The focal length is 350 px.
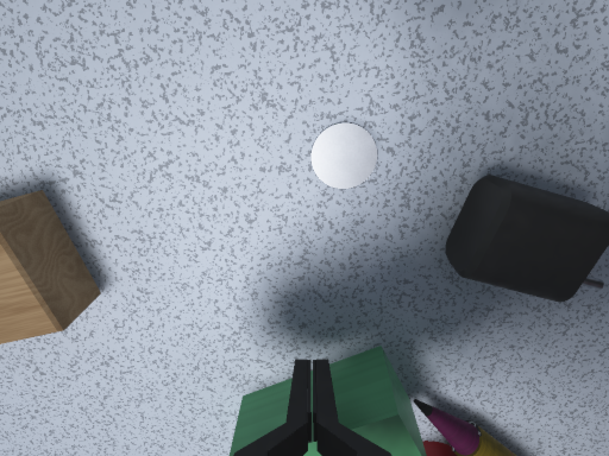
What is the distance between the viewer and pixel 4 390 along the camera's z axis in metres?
0.182

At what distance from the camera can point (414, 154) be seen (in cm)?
13.0

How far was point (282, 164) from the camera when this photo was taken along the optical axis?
0.133 metres

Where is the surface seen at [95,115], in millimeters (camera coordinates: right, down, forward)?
(-76, -41, 128)

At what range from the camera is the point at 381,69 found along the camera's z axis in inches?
4.69

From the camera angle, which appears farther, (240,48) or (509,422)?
(509,422)

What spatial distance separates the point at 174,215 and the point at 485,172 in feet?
0.401

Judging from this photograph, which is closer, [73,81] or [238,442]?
[73,81]

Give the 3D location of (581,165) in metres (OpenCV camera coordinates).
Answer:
(0.102, -0.023, 0.130)

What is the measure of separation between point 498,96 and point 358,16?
2.19 inches

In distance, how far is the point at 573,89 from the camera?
0.120m

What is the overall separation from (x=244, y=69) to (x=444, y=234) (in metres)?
0.098

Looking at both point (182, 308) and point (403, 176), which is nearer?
point (403, 176)

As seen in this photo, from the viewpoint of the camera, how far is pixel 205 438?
0.192 m

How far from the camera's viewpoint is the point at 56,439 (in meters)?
0.196

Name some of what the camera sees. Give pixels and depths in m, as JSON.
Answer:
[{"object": "charger", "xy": [527, 239], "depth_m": 0.114}, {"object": "block", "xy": [355, 403], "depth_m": 0.144}, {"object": "coin", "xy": [344, 156], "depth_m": 0.129}]

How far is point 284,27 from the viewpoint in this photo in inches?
4.53

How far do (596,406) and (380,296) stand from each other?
0.130m
